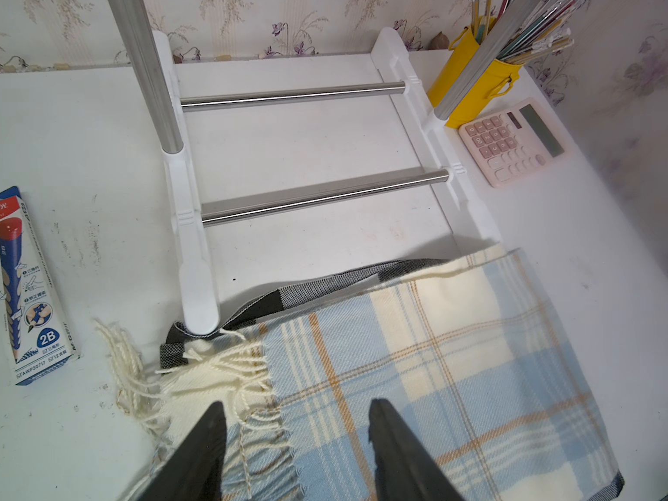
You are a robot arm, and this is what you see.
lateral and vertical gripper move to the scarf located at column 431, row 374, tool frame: right by 14.2 cm and down by 17.3 cm
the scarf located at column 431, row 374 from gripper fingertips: 27.8 cm
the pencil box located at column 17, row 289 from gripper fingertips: 33.7 cm
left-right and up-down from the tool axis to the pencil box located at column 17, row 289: left by 27.9 cm and down by 7.4 cm
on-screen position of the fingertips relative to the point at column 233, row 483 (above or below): above
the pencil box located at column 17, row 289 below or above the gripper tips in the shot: above
